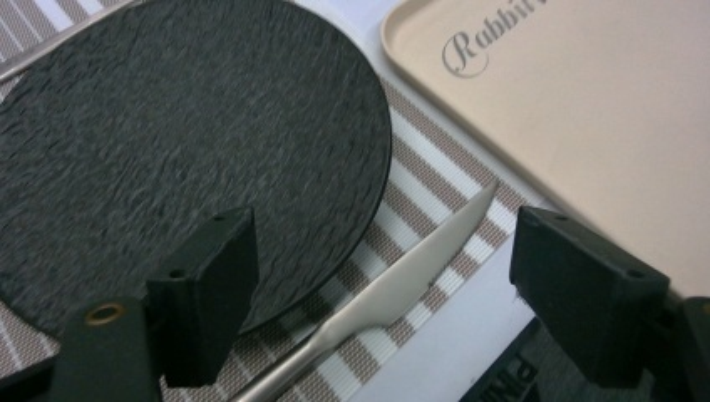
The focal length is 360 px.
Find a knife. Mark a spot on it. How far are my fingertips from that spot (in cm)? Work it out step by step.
Where the fingertips would meet: at (385, 225), depth ≈ 11.4 cm
Knife: at (387, 297), depth ≈ 17.6 cm
Forward = object depth - fingertip depth = 17.6 - 11.4 = 6.2 cm
Right of the fingertips ≈ 0.6 cm
Down from the fingertips ≈ 3.9 cm
Straight-line distance = √(forward² + right² + down²) = √(6.2² + 0.6² + 3.9²) = 7.3 cm
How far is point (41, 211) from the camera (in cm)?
18.0
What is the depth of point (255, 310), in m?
0.15
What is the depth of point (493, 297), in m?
0.18
